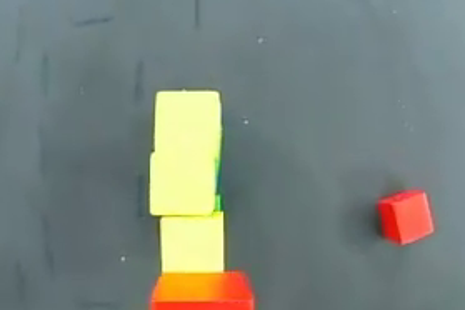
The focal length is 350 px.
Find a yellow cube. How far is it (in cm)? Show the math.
Pixel: (190, 240)
Edge pixels: (160, 244), (222, 241)
Apparent size = sqrt((222 - 160)**2 + (244 - 241)**2) = 62 px
Physical size ~ 3.0 cm
Depth = focal length * physical size / apparent size = 350 * 3.0 / 62 = 16.9 cm
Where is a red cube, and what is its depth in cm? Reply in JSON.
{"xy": [405, 215], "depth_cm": 21.4}
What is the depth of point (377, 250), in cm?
24.6
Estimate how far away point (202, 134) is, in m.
0.166
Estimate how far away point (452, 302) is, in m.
0.240
